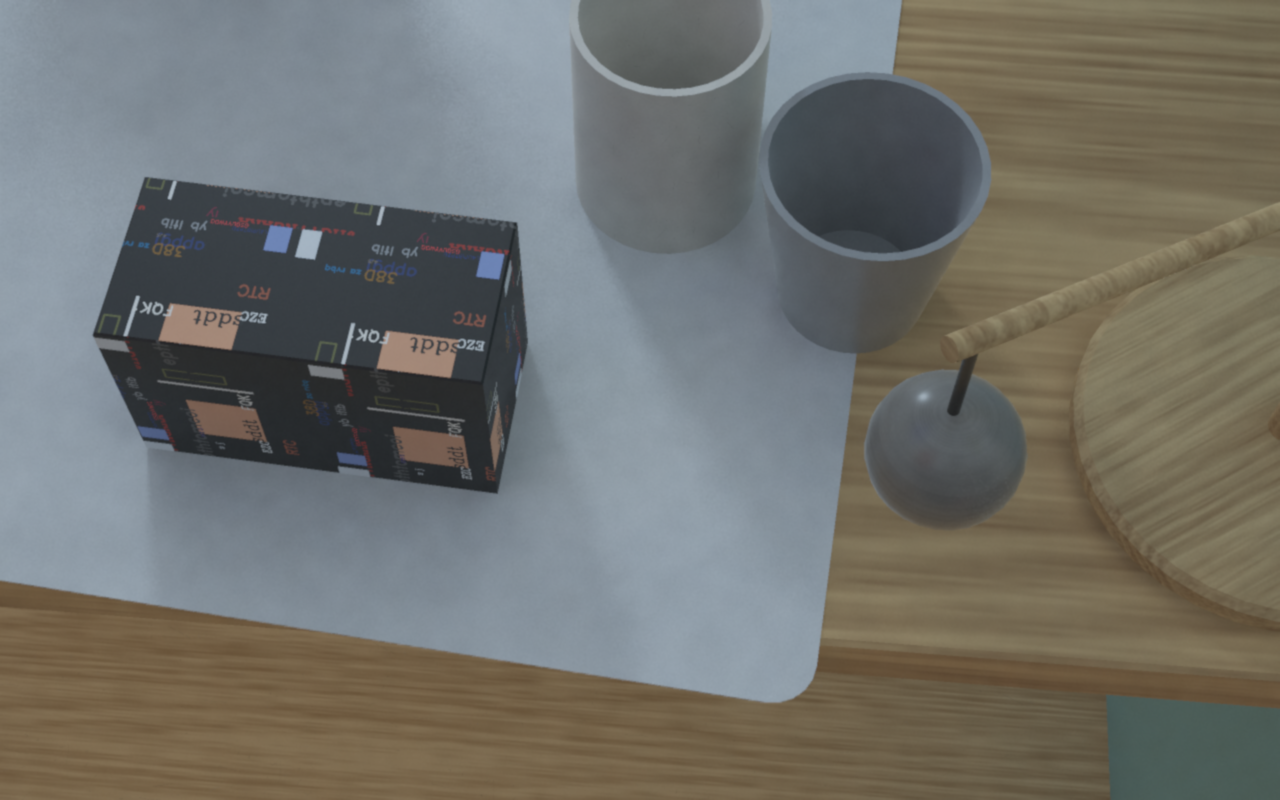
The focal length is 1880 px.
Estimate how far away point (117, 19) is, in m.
0.774
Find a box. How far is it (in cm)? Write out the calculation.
Position in the image: (318, 333)
Edges: (103, 305), (523, 360)
Apparent size = √((523 - 103)² + (360 - 305)²) = 424 px
Real size ≈ 14.7 cm
Depth = focal length × real size / apparent size = 1880 × 14.7 / 424 = 65.2 cm
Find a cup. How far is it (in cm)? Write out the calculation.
Position in the image: (868, 197)
Edges: (787, 318), (923, 84)
Apparent size = √((923 - 787)² + (318 - 84)²) = 271 px
Real size ≈ 9.8 cm
Depth = focal length × real size / apparent size = 1880 × 9.8 / 271 = 68.0 cm
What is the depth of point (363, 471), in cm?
66.9
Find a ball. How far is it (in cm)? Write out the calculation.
Position in the image: (945, 451)
Edges: (865, 450), (1026, 450)
Apparent size = 1026 - 865 = 161 px
Real size ≈ 4.1 cm
Depth = focal length × real size / apparent size = 1880 × 4.1 / 161 = 47.9 cm
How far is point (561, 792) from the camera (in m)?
1.462
